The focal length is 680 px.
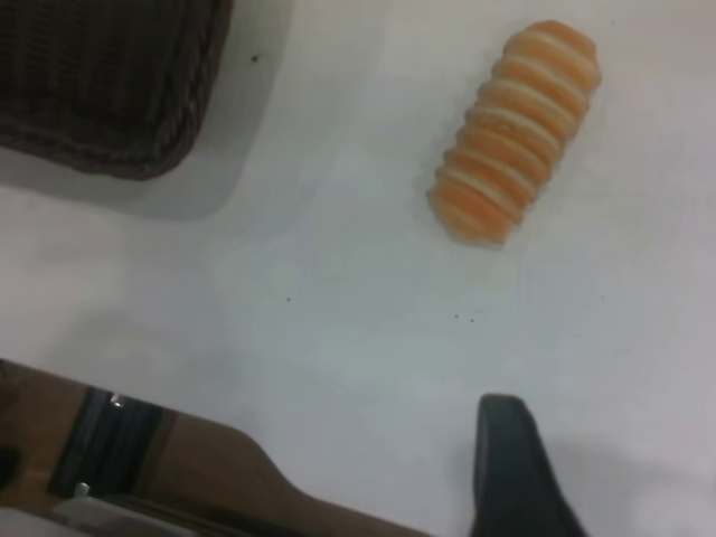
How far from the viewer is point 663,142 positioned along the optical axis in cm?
43.4

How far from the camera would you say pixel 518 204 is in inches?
15.85

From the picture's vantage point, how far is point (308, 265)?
0.439 m

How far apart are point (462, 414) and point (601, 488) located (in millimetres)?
86

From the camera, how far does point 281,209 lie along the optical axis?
17.73 inches

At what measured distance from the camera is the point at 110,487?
125.3 cm

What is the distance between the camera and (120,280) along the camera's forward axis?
45.1 cm

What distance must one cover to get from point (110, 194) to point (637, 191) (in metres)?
0.344

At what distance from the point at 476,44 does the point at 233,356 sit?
10.38 inches

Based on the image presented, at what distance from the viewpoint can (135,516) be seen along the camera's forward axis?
0.944 m

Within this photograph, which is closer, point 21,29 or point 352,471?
point 352,471

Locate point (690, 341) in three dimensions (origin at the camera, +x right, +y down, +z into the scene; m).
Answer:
(0.199, 0.040, 0.404)

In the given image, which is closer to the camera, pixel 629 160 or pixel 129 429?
pixel 629 160

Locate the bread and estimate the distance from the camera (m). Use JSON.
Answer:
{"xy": [516, 133], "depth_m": 0.402}

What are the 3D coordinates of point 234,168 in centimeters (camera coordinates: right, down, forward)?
(-8.0, -7.2, 46.1)

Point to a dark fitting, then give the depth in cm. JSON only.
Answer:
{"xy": [135, 460], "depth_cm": 126.0}

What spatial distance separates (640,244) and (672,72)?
0.119 metres

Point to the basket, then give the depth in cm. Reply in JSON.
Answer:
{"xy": [112, 91], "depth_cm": 47.8}

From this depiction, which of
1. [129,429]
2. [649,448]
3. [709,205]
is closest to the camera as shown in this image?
[649,448]

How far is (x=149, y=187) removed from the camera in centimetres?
46.4
